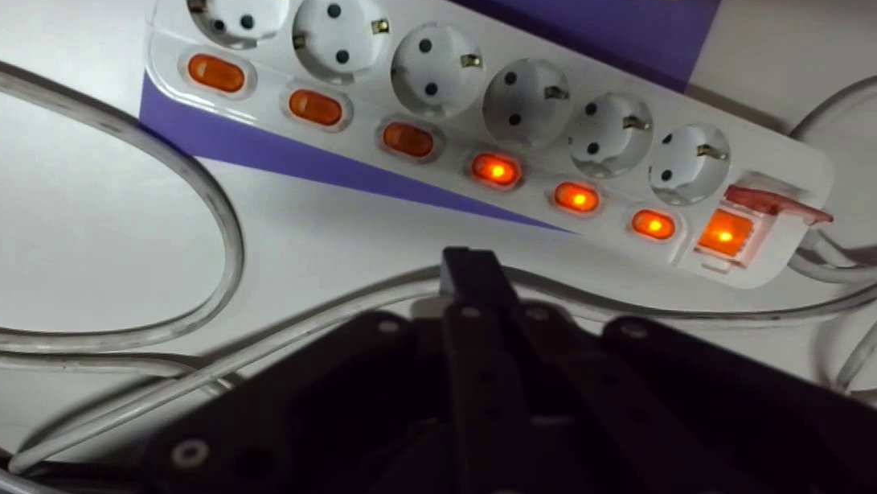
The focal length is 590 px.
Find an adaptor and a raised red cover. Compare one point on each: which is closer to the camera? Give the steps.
Adaptor: at (471, 122), depth ≈ 25.3 cm
Raised red cover: at (776, 203), depth ≈ 27.8 cm
Compare the depths: 25.3 < 27.8
Closer to the camera: adaptor
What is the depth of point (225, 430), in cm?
9.0
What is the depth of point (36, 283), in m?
0.30
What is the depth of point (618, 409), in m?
0.09
